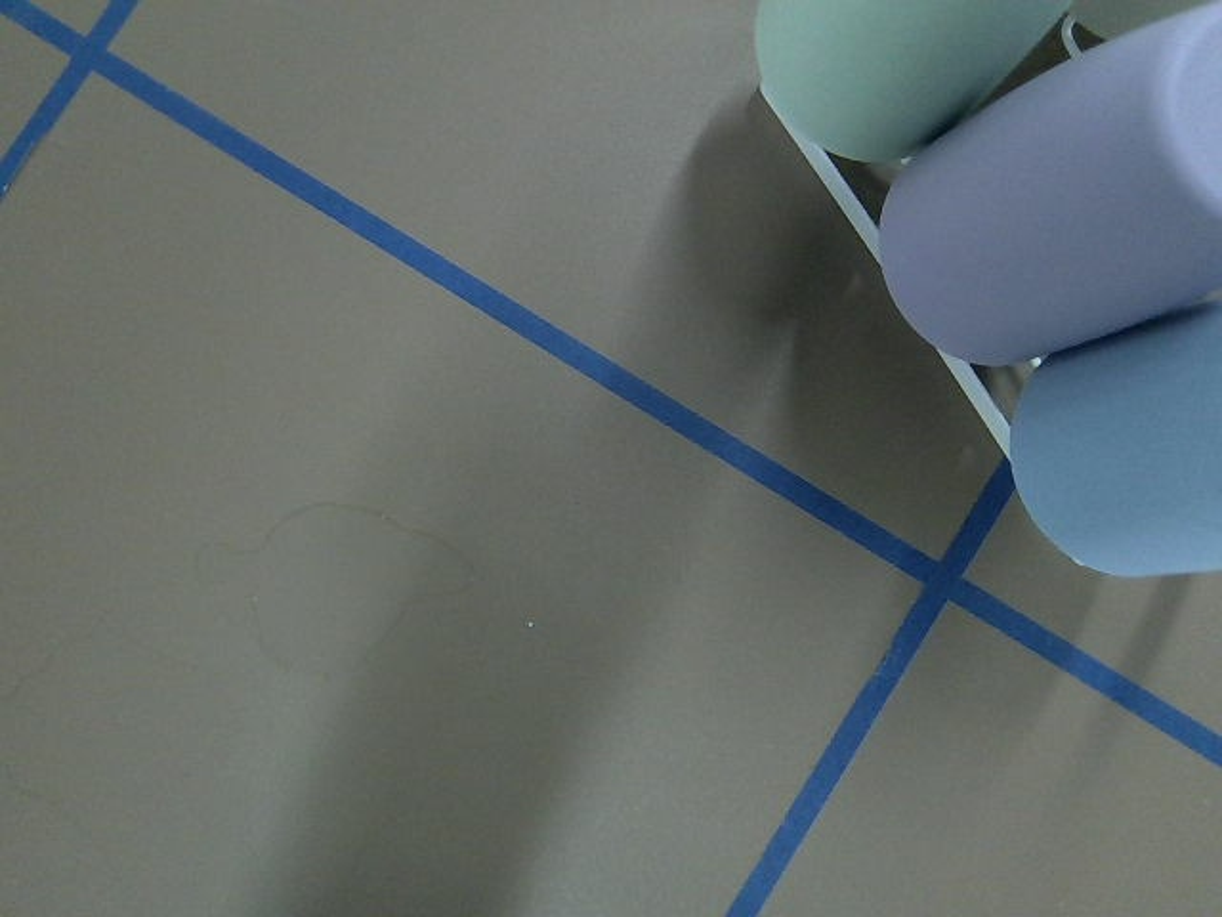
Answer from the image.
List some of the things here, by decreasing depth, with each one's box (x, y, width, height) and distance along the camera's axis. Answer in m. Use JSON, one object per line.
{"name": "white dish rack", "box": [760, 15, 321, 442], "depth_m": 0.335}
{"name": "green cup", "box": [756, 0, 313, 162], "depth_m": 0.251}
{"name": "blue cup", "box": [1012, 306, 210, 271], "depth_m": 0.233}
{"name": "purple cup", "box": [880, 2, 342, 363], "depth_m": 0.202}

